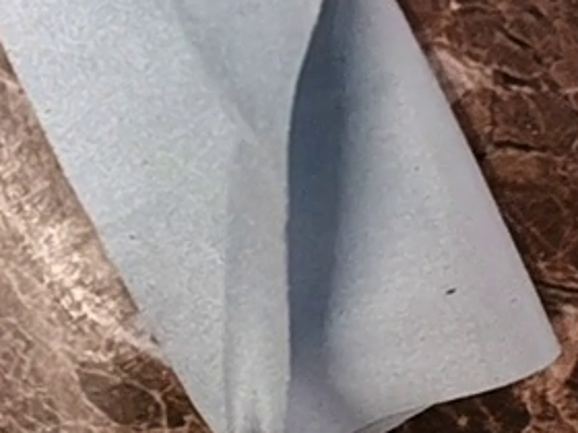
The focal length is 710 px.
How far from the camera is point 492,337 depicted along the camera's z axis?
0.386 ft

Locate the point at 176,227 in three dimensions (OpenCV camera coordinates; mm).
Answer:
(-19, 2, 117)

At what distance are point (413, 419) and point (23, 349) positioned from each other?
7.0 centimetres

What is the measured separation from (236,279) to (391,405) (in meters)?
0.035

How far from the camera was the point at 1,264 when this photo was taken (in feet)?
0.383

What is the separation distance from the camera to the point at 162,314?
118mm

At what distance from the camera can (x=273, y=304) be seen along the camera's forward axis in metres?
0.114

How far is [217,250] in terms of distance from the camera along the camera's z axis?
117 mm

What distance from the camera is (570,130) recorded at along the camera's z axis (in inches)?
4.63

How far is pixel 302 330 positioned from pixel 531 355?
41mm

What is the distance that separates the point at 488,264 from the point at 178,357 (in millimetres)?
54

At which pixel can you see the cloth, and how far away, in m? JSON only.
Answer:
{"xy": [197, 36], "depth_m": 0.112}

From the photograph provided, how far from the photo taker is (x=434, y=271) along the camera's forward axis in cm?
11.4

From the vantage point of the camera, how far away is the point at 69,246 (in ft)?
0.383

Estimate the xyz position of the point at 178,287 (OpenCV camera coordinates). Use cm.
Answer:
(-1.8, 1.2, 11.8)
